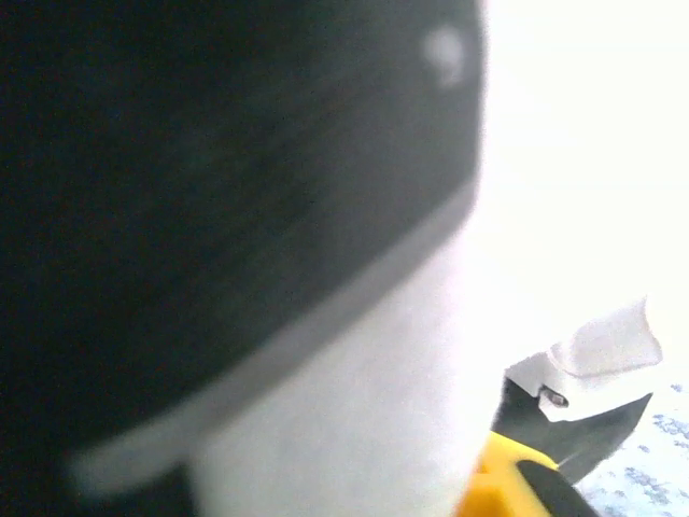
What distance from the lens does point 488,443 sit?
69 mm

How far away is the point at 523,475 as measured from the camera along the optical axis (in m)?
0.059

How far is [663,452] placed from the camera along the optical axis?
0.438 m
